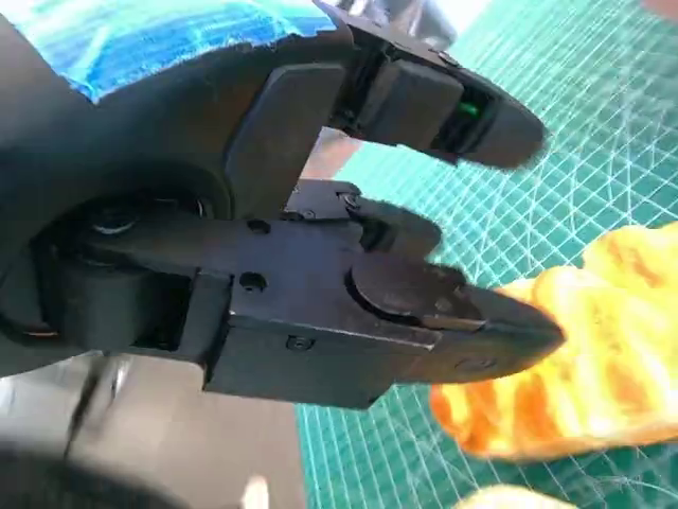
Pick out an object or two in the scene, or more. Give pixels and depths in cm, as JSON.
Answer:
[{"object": "bread", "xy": [594, 360], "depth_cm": 12.5}]

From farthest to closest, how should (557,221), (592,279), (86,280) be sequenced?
(557,221) → (592,279) → (86,280)

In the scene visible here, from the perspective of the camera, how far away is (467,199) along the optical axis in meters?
0.248

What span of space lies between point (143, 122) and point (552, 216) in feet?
0.632

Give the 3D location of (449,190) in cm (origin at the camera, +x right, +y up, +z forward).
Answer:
(7.1, 4.3, 26.5)

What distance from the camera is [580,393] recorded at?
0.410 feet

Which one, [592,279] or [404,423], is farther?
[404,423]

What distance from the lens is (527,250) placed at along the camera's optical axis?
7.93 inches

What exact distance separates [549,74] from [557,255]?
4.98 inches

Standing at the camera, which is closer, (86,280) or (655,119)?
(86,280)

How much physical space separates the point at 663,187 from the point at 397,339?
157mm

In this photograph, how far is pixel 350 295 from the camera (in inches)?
3.14

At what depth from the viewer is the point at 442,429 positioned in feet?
0.618

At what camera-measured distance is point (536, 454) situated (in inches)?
5.34

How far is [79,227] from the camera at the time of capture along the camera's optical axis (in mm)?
58

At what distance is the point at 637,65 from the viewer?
0.205 meters

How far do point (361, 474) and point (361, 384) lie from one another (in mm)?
149

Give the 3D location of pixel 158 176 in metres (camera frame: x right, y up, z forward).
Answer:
(-0.029, 0.013, 0.067)
